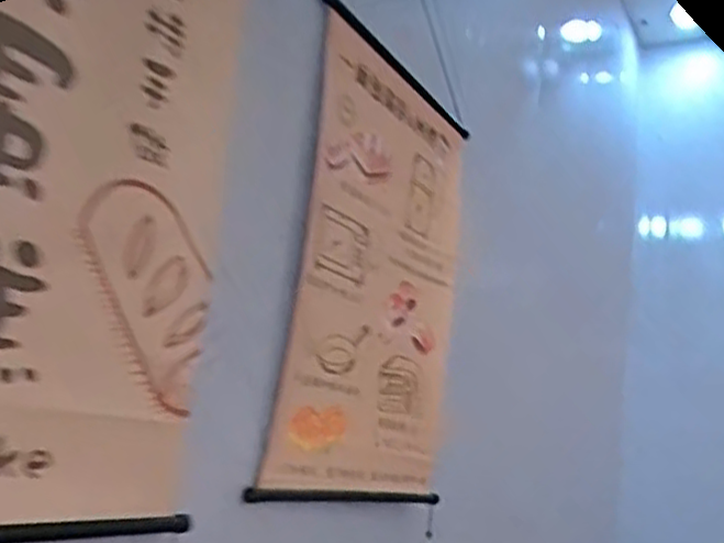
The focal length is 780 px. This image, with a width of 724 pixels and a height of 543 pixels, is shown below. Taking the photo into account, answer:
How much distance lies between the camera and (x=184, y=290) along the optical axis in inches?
28.32

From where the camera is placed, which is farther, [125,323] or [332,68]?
[332,68]

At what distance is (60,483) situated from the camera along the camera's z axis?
1.953 ft

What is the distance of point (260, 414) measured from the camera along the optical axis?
32.50 inches

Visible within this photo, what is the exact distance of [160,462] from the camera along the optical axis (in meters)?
0.687

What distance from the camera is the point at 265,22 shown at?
85.5cm

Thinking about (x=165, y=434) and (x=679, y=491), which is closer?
(x=165, y=434)

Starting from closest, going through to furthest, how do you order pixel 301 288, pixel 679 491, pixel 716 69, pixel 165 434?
1. pixel 165 434
2. pixel 301 288
3. pixel 679 491
4. pixel 716 69

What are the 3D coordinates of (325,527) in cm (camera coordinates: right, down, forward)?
(-4.4, 31.3, 95.6)

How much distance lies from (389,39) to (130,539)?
30.20 inches

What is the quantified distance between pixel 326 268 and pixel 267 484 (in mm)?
261

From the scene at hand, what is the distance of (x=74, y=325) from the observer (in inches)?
24.19

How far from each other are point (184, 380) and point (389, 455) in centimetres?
42.5

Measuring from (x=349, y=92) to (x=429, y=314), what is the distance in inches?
14.21

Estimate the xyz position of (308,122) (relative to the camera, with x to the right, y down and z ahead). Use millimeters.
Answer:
(-63, -175, 926)

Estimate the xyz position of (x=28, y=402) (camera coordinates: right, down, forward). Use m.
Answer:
(-0.247, 0.097, 0.579)

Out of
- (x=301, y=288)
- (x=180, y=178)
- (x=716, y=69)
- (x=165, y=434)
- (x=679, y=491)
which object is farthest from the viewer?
(x=716, y=69)

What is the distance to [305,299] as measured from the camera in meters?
0.909

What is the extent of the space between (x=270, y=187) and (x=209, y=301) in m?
0.155

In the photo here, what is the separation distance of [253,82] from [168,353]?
297 millimetres

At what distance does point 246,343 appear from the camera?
80.1cm

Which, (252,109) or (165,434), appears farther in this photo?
(252,109)

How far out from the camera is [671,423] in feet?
7.573
